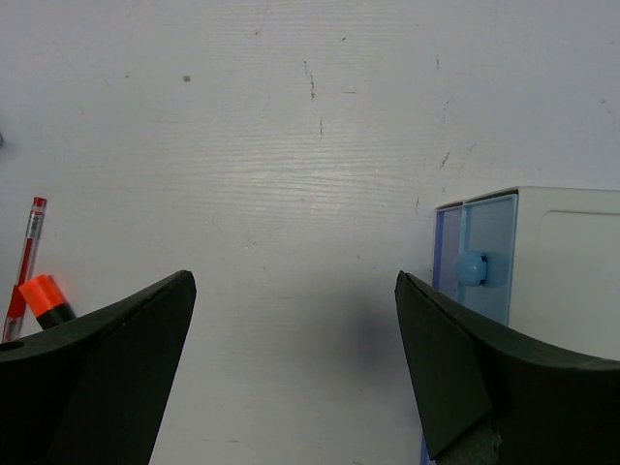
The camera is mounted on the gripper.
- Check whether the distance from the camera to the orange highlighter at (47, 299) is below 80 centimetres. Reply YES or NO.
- YES
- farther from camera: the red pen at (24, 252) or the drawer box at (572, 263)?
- the red pen
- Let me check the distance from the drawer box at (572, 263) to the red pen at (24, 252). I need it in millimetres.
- about 423 millimetres
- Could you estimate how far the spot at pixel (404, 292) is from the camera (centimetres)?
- about 14.1 centimetres
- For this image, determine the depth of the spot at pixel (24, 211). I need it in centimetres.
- about 35.0 centimetres
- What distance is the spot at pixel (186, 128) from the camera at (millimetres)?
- about 333 millimetres
